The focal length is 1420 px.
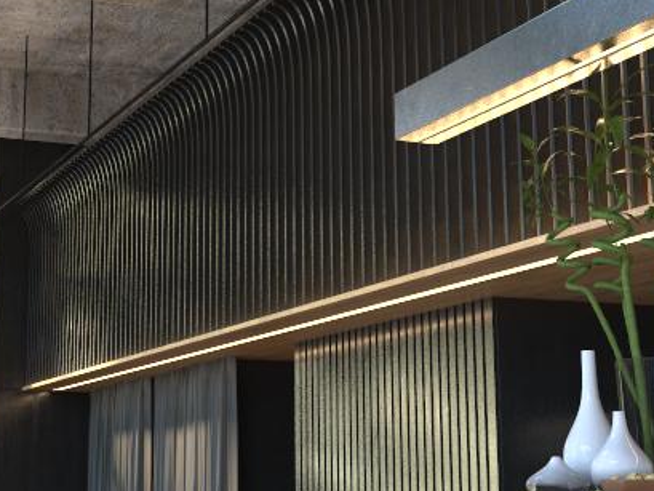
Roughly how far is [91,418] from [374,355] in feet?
15.8

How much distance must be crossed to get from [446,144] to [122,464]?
5644 millimetres

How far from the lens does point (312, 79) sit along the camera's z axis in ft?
21.4

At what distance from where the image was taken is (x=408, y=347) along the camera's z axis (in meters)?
6.61

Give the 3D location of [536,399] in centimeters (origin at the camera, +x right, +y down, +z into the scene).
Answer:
(87, 64, 599)

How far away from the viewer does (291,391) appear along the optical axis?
8.83 meters

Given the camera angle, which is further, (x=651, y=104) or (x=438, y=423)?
(x=438, y=423)

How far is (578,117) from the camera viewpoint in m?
4.64

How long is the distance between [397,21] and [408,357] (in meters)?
1.64

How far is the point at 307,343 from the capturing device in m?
7.63

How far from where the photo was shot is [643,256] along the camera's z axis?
4988mm

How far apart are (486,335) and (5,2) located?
484 centimetres

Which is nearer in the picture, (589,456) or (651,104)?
(589,456)

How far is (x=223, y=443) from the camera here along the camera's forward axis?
8.52 meters

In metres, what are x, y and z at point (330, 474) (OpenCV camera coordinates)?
(0.02, 1.16, 7.28)

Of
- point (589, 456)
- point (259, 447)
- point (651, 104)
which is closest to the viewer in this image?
point (589, 456)

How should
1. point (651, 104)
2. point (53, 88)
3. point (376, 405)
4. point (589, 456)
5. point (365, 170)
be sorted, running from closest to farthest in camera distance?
point (589, 456) < point (651, 104) < point (365, 170) < point (376, 405) < point (53, 88)

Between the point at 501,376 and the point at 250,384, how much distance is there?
120 inches

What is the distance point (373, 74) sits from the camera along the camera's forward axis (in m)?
5.98

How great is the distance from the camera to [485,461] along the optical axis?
5.95 meters

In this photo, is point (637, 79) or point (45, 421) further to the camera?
point (45, 421)

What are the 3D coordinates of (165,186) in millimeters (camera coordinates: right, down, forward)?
(-962, -353, 8415)

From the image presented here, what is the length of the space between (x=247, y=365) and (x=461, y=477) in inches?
111
